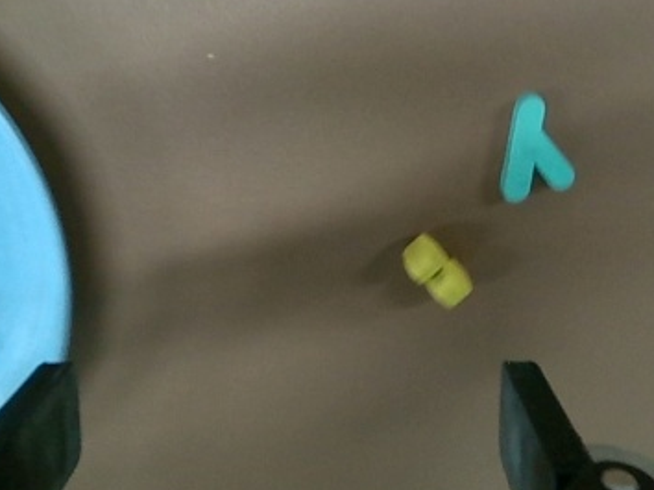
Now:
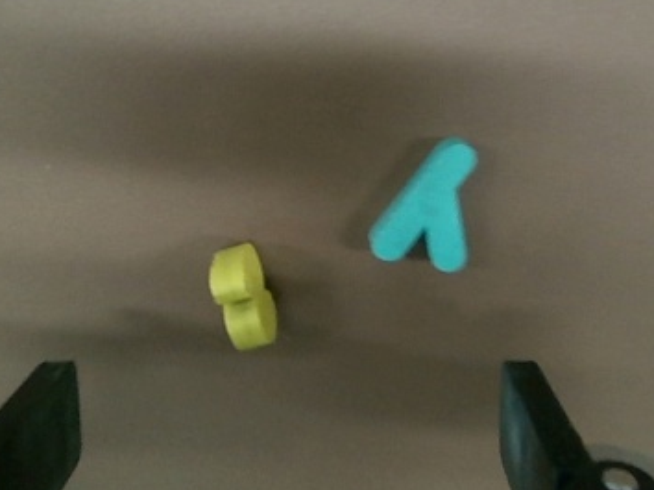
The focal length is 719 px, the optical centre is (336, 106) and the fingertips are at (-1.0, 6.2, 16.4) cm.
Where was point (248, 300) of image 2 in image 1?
[440, 270]
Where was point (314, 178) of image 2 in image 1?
[443, 168]
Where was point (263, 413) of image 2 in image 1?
[490, 343]
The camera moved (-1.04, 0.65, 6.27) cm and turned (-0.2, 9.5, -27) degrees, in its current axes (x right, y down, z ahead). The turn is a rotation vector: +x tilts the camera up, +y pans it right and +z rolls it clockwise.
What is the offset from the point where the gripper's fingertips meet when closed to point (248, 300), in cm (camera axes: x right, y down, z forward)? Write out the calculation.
Match in image 1: (440, 270)
Lens distortion: small
With the camera's turn undone = (440, 270) rotated by (0.2, -9.5, 27) degrees = (240, 269)
Disparity in y = 269 − 300 = -31 px
Pixels from centre = 269 − 106 = 163 px
Depth = (focal length × move down − pixels from centre × move ahead) / disparity = (719 × 0.65 − 163 × 6.27) / (-31) = (467.35 − 1022.01) / (-31) = -554.66 / (-31) = 17.9 cm
Right of the camera = (x − centre x) × depth / focal length = (248 − 336) × 17.9 / 719 = -2.2 cm
Down from the camera = (y − centre y) × depth / focal length = (300 − 106) × 17.9 / 719 = 4.8 cm
Offset = (right, down, depth) − fingertips = (-2.2, 4.8, 17.9) − (-1.0, 6.2, 16.4) = (-1.2, -1.4, 1.5) cm
Between the fingers? maybe
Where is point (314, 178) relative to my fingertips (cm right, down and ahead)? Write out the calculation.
Match in image 1: (443, 168)
Lens distortion: small
With the camera's turn undone = (443, 168) rotated by (0.2, -9.5, 27) degrees = (288, 179)
Disparity in x = 288 − 314 = -26 px
Pixels from centre = 288 − 336 = -48 px
Depth = (focal length × move right − pixels from centre × move ahead) / disparity = (719 × (-1.04) − (-48) × 6.27) / (-26) = (-747.76 − (-300.96)) / (-26) = -446.8 / (-26) = 17.2 cm
Right of the camera = (x − centre x) × depth / focal length = (314 − 336) × 17.2 / 719 = -0.5 cm
Down from the camera = (y − centre y) × depth / focal length = (178 − 106) × 17.2 / 719 = 1.7 cm
Offset = (right, down, depth) − fingertips = (-0.5, 1.7, 17.2) − (-1.0, 6.2, 16.4) = (0.5, -4.5, 0.8) cm
Between the fingers? no
